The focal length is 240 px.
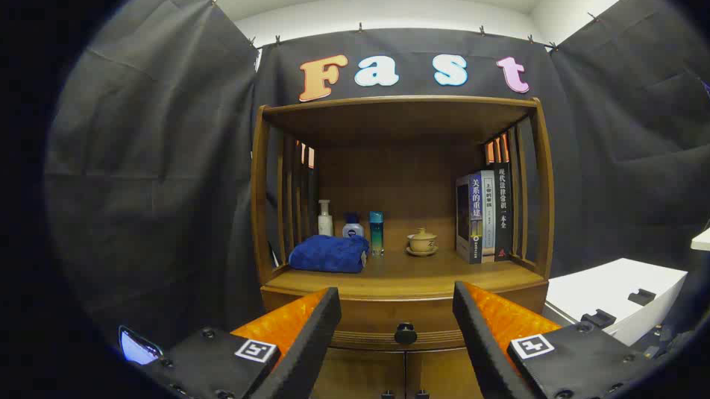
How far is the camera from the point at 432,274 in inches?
20.02

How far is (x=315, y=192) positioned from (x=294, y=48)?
1.04 metres

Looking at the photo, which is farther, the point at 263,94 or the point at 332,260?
the point at 263,94

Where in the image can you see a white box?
(618,293)

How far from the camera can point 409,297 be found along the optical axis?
1.321ft

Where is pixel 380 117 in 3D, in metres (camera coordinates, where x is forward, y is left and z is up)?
(0.526, -0.054, 0.214)

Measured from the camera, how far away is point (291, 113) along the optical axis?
19.65 inches

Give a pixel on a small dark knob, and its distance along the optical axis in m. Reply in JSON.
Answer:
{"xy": [405, 334], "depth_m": 0.382}

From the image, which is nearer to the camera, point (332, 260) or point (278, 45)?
point (332, 260)

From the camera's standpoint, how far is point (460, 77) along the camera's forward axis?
932 millimetres

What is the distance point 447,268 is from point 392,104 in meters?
0.45

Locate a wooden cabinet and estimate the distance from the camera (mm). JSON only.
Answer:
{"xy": [402, 286], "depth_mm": 463}

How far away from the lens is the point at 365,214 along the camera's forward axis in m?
0.81

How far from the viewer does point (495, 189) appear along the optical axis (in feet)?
1.74

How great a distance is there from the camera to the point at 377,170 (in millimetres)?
807

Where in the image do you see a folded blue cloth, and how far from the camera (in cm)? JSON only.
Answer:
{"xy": [329, 253], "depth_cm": 57.9}

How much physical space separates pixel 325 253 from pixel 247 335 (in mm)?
513

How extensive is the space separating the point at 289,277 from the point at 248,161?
95.9 cm

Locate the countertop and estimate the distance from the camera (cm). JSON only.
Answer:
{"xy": [428, 271], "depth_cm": 53.8}

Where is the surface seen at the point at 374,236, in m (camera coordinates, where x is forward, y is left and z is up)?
(0.753, -0.059, -0.134)

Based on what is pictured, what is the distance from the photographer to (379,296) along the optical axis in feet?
1.39

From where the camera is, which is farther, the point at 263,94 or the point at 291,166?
the point at 263,94
